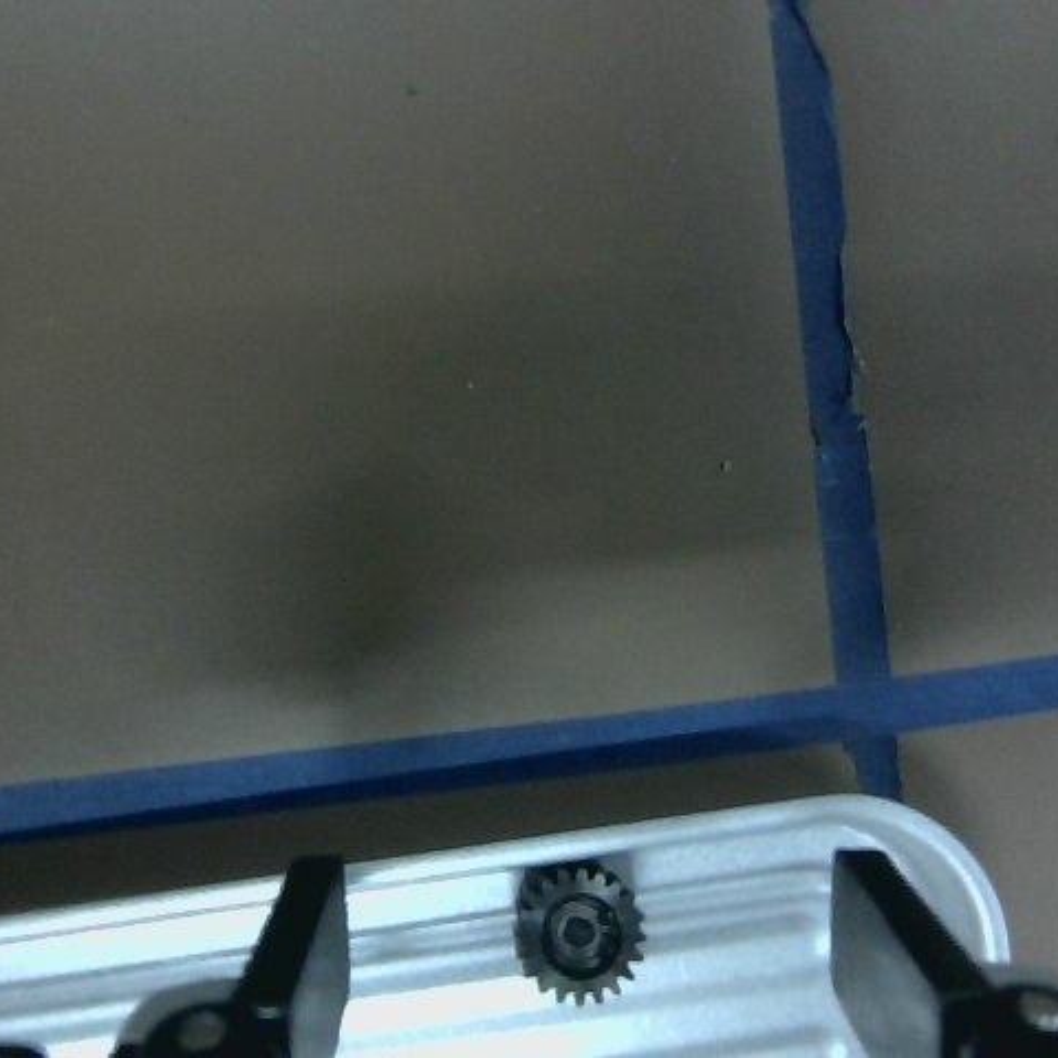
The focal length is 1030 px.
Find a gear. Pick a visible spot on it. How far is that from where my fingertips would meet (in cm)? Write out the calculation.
Where the fingertips would meet: at (584, 898), depth ≈ 16.0 cm
Gear: at (580, 920), depth ≈ 16.7 cm
Forward = object depth − fingertip depth = 16.7 − 16.0 = 0.7 cm
Right of the fingertips ≈ 0.0 cm
Down from the fingertips ≈ 0.6 cm
Straight-line distance = √(forward² + right² + down²) = √(0.7² + 0.0² + 0.6²) = 0.9 cm
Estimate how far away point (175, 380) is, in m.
0.17
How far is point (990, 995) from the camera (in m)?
0.11
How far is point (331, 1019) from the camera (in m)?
0.14
